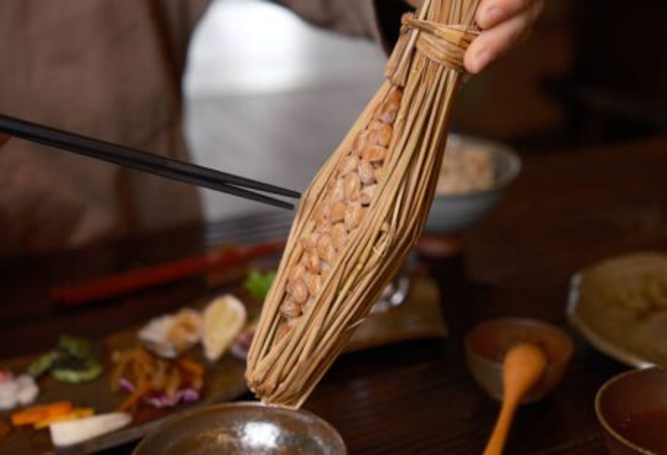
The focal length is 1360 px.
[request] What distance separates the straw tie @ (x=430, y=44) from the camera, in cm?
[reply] About 87.1 cm from the camera.
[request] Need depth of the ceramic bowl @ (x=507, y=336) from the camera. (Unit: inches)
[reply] Looks like 44.1 in.
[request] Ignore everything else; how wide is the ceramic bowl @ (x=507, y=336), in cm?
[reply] Just about 8.4 cm.
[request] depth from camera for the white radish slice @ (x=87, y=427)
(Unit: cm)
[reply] Approximately 103.1 cm.
